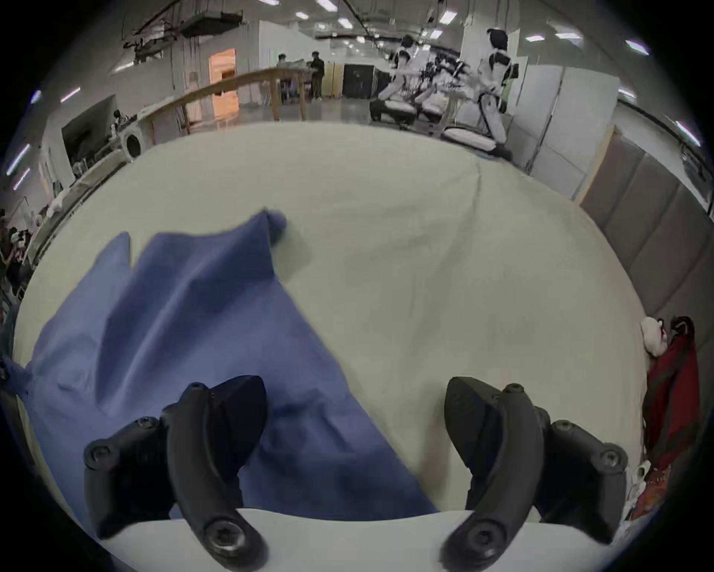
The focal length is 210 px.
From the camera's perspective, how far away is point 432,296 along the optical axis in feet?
0.47

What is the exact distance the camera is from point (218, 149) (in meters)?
0.35

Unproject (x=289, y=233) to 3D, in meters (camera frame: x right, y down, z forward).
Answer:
(-0.058, -0.045, 0.171)

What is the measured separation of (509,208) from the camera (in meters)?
0.25

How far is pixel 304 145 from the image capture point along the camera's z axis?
0.34 metres

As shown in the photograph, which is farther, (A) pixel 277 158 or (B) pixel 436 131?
(B) pixel 436 131

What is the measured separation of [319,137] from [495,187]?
368 mm

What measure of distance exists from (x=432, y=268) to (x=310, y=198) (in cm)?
14.2

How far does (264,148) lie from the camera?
1.070 ft

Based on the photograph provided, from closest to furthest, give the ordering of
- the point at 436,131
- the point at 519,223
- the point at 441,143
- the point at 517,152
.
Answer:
the point at 519,223
the point at 441,143
the point at 517,152
the point at 436,131

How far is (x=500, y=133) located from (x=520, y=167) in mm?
1230

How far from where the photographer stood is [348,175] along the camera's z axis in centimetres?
24.7

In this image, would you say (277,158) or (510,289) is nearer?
(510,289)

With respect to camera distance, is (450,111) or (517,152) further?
(450,111)

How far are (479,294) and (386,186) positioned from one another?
0.546ft

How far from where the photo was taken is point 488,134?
1.43 m

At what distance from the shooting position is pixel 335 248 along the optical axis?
164 millimetres

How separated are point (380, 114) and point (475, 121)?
7.635 ft

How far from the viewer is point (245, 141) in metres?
0.37

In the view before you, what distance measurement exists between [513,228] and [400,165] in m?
0.19

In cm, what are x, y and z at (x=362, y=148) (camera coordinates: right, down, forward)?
(0.9, -25.0, 33.2)

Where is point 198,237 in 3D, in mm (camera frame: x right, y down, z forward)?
(-153, -47, 162)

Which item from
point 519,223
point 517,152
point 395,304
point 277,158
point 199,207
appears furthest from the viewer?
point 517,152
